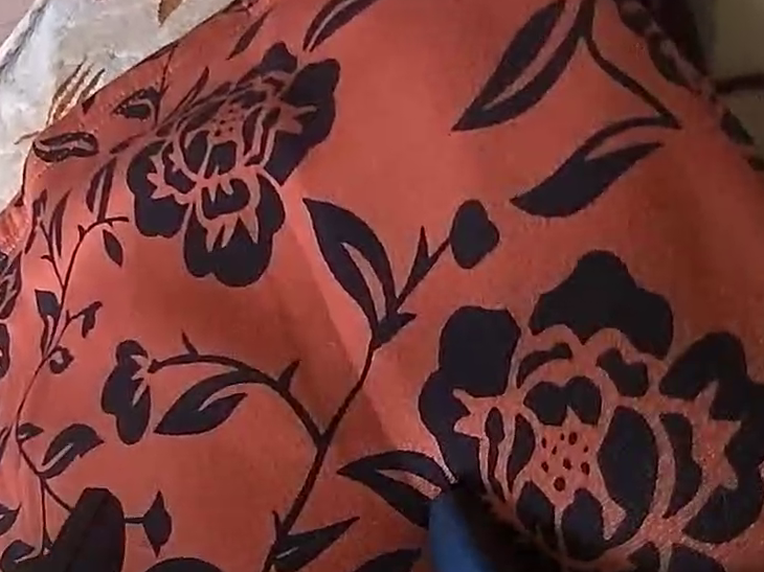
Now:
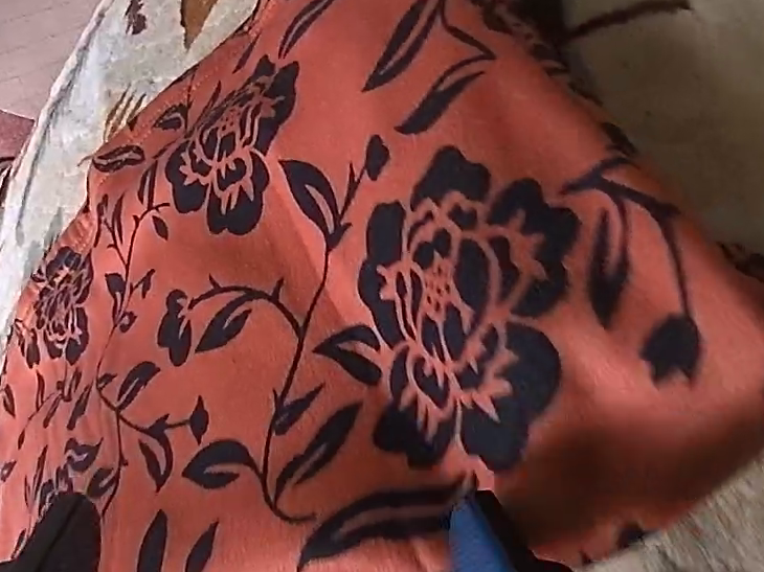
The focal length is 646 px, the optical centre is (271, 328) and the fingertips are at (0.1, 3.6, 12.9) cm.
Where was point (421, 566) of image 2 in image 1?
out of view
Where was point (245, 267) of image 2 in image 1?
[238, 332]
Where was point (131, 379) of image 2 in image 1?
[62, 441]
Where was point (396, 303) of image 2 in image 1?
[480, 444]
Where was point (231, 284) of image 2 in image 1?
[216, 353]
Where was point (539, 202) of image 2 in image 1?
[738, 372]
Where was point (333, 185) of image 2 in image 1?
[389, 253]
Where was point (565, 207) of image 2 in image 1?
out of view
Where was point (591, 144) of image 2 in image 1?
out of view
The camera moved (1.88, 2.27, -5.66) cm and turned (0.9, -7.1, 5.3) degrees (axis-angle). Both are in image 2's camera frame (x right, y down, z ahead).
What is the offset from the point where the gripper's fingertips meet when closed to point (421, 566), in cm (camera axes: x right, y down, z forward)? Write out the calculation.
In image 1: out of view, so can't triangulate
Depth ≈ 13.4 cm
Right of the camera ≈ 3.3 cm
Down from the camera ≈ 5.3 cm
Offset = (right, down, depth) − fingertips = (3.3, 5.3, 13.4) − (0.1, 3.6, 12.9) = (3.2, 1.7, 0.5) cm
If I closed now, would that point be between the fingertips? maybe
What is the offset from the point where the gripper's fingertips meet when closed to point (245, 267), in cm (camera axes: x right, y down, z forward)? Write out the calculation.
In image 1: (238, 332)
Lens distortion: small
Without the rotation = (238, 332) rotated by (-0.9, 7.1, -5.3) degrees = (319, 341)
Shift in x = 319 − 245 = 74 px
Pixels from centre = 319 − 271 = 48 px
Depth = (focal length × move right − pixels from centre × move ahead) ÷ shift = (646 × 1.88 − 48 × (-5.66)) ÷ 74 = (1214.48 − (-271.68)) ÷ 74 = 1486.16 ÷ 74 = 20.1 cm
Right of the camera = (x − centre x) × depth ÷ focal length = (245 − 271) × 20.1 ÷ 646 = -0.8 cm
Down from the camera = (y − centre y) × depth ÷ focal length = (267 − 328) × 20.1 ÷ 646 = -1.9 cm
Offset = (right, down, depth) − fingertips = (-0.8, -1.9, 20.1) − (0.1, 3.6, 12.9) = (-0.9, -5.5, 7.2) cm
If I closed now, would that point be between the fingertips? no
